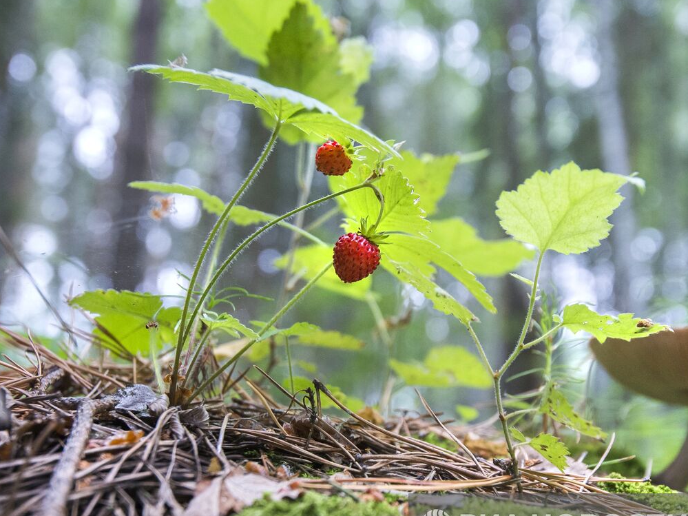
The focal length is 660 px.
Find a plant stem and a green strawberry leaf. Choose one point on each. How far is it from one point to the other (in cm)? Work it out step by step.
Plant stem: at (206, 251), depth ≈ 14.9 cm
Green strawberry leaf: at (272, 102), depth ≈ 15.5 cm
Difference in the image plane ≈ 3.8 cm
Depth difference = 15.5 - 14.9 = 0.6 cm
Distance = sqrt(difference in the image plane^2 + depth difference^2) = sqrt(3.8^2 + 0.6^2) = 3.8 cm
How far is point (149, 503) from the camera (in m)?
0.13
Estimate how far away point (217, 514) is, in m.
0.13
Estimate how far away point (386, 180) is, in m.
0.15
